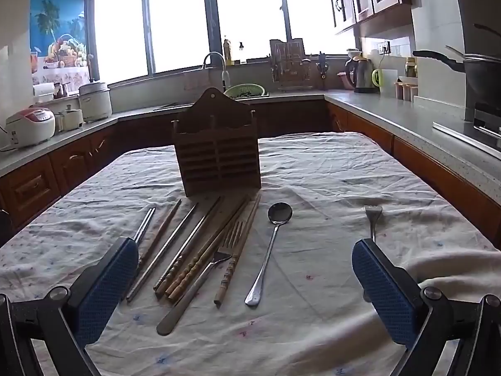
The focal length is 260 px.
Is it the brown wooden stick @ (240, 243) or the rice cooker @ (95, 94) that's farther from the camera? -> rice cooker
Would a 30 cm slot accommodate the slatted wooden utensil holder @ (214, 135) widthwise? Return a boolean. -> True
